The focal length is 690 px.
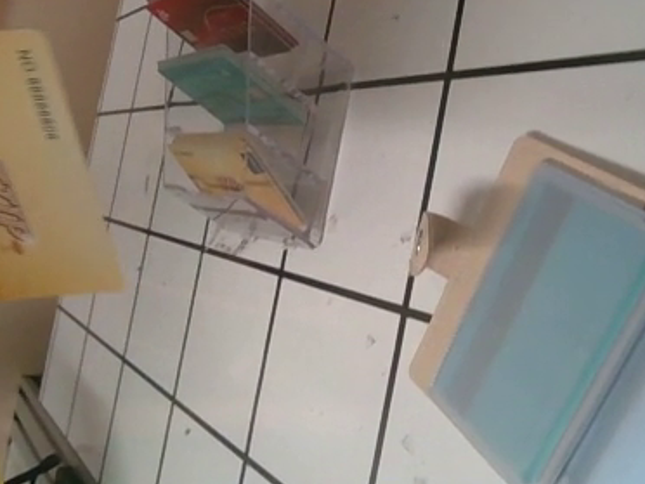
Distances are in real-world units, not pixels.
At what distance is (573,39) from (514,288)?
90 mm

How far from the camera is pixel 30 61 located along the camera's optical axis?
0.163 m

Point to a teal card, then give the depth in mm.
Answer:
[224,82], 330 mm

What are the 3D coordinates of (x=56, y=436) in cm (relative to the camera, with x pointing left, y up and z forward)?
(23.9, -17.4, 62.1)

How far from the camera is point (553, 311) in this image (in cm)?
21.9

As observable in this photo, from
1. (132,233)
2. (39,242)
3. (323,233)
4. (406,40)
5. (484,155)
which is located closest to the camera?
(39,242)

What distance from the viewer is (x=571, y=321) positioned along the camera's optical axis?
0.213m

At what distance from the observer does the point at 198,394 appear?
421 mm

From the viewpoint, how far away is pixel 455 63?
281mm

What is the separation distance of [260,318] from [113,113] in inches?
14.26

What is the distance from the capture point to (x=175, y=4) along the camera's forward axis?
0.349 metres

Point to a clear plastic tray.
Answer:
(316, 120)

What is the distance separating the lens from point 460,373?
9.83 inches

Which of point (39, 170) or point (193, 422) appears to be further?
point (193, 422)

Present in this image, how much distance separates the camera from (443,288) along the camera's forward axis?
0.270m

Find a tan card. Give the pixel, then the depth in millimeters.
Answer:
(219, 167), 350 millimeters

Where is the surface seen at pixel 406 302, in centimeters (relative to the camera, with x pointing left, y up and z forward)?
(-3.5, -2.5, 28.6)

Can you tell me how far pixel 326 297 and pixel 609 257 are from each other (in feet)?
0.497

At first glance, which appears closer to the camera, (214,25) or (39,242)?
(39,242)

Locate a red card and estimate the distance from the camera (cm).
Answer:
[198,6], 33.8 cm

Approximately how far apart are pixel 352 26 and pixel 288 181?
0.290 feet
